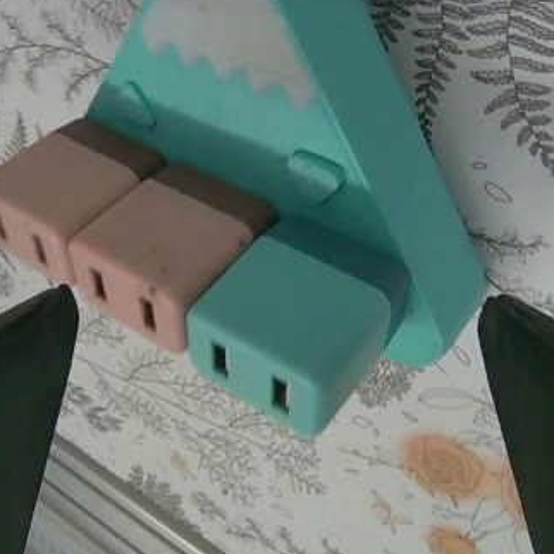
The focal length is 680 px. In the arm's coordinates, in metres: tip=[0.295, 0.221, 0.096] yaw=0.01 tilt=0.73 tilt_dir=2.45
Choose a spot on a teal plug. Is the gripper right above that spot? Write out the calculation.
Teal plug: pixel (284, 326)
Where the gripper would land: (331, 265)
Error right in the image ≈ -0.002 m
Error up in the image ≈ -0.009 m
Image right, in the arm's axes = (cos(yaw), sin(yaw)) = (cos(0.01), sin(0.01)) = (1.000, 0.010)
Image up, in the arm's axes = (-sin(yaw), cos(yaw)) = (-0.010, 1.000)
Move = error right * image right + error up * image up = -0.002 * (1.000, 0.010) + (-0.009) * (-0.010, 1.000) = (-0.002, -0.009) m
Goal = tip + move = (0.295, 0.221) + (-0.002, -0.009) = (0.293, 0.212) m
Length of the move = sqrt((-0.002)^2 + (-0.009)^2) = 0.009 m
Lined up (within 0.02 m)? 0.009 < 0.02, so yes
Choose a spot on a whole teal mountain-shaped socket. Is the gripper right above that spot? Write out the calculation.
Whole teal mountain-shaped socket: pixel (277, 52)
Where the gripper would land: (331, 265)
Error right in the image ≈ -0.022 m
Error up in the image ≈ 0.048 m
Image right, in the arm's axes = (cos(yaw), sin(yaw)) = (cos(0.01), sin(0.01)) = (1.000, 0.010)
Image up, in the arm's axes = (-sin(yaw), cos(yaw)) = (-0.010, 1.000)
Move = error right * image right + error up * image up = -0.022 * (1.000, 0.010) + 0.048 * (-0.010, 1.000) = (-0.022, 0.048) m
Goal = tip + move = (0.295, 0.221) + (-0.022, 0.048) = (0.273, 0.269) m
Length of the move = sqrt((-0.022)^2 + 0.048^2) = 0.053 m
Lined up (within 0.02 m)? 0.053 >= 0.02, so no
